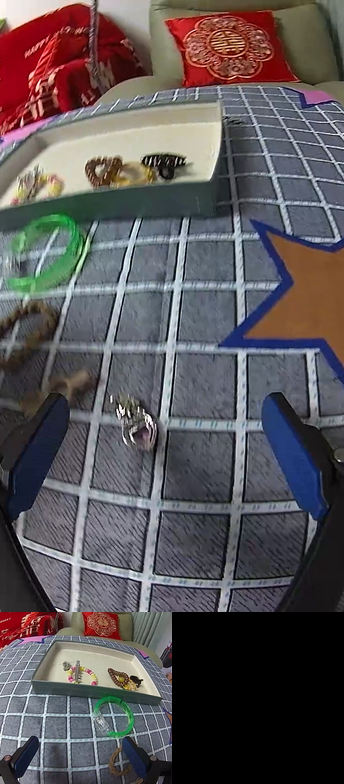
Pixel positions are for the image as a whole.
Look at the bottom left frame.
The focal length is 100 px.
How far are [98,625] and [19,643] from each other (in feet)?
2.585

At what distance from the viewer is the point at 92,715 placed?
169mm

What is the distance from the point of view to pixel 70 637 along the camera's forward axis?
1.337ft

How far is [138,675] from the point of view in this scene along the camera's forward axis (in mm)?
289

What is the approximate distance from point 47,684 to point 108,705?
0.118 meters

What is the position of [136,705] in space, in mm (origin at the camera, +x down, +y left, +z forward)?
(14, -114, 204)

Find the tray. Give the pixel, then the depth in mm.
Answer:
(95, 692), 178 mm

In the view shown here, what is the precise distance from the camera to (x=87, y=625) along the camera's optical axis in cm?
80.5

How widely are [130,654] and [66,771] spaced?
15.27 inches

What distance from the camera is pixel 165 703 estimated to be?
0.237m

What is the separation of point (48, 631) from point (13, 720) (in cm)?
82.0

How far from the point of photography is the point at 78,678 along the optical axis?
8.42 inches

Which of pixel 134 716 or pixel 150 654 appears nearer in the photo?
pixel 134 716

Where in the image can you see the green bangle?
(113, 715)

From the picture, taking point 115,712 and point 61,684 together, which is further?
point 115,712

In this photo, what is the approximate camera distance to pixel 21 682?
18.7 centimetres

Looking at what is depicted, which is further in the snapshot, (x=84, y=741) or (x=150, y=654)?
(x=150, y=654)

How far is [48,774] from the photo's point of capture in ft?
0.320

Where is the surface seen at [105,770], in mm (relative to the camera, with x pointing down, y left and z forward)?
(102, -30, 113)
